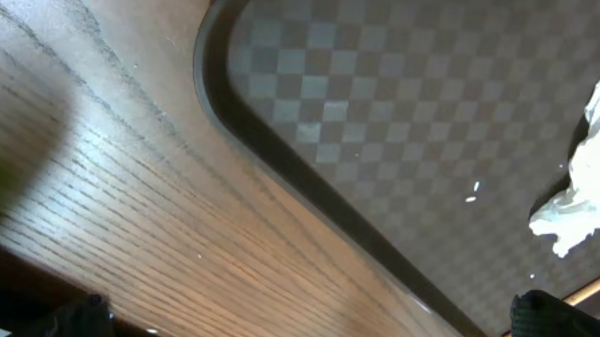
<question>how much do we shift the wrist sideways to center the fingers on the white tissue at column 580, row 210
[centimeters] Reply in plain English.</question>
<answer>Measured left/right from the fingertips, the white tissue at column 580, row 210 sits 18.2 cm to the right.</answer>
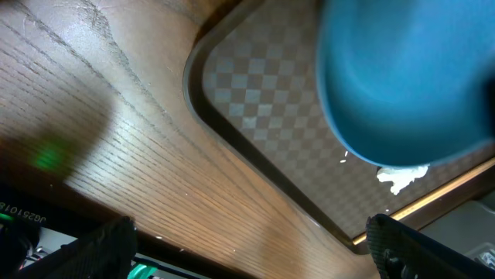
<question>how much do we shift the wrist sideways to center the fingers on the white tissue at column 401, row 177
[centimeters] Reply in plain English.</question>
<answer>Measured left/right from the fingertips, the white tissue at column 401, row 177 sits 18.9 cm to the right.</answer>
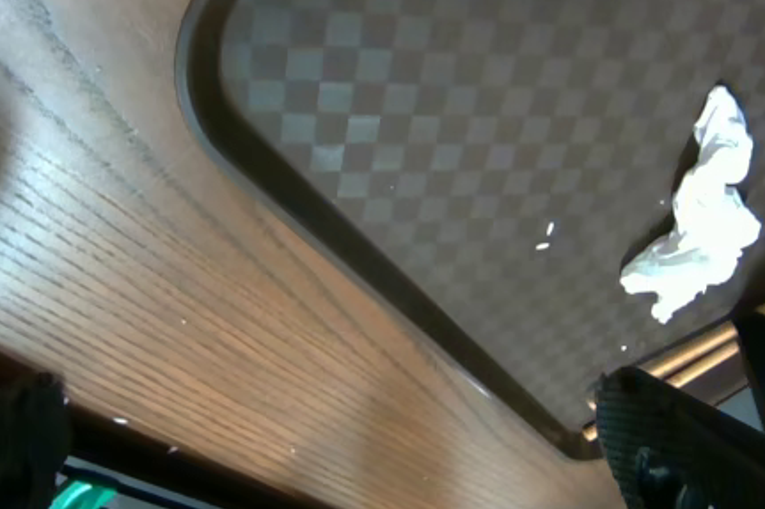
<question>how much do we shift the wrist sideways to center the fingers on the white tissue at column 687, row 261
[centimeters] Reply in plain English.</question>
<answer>Measured left/right from the fingertips, the white tissue at column 687, row 261 sits 18.3 cm to the right.</answer>
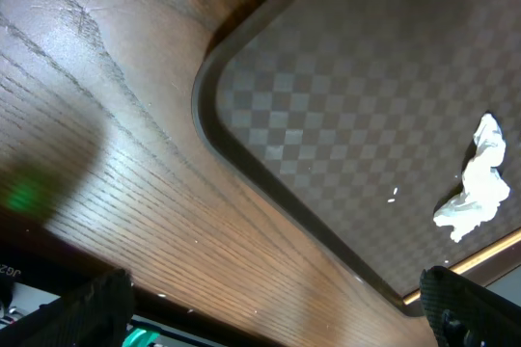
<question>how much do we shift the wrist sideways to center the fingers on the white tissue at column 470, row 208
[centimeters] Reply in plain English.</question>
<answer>Measured left/right from the fingertips, the white tissue at column 470, row 208 sits 18.2 cm to the right.</answer>
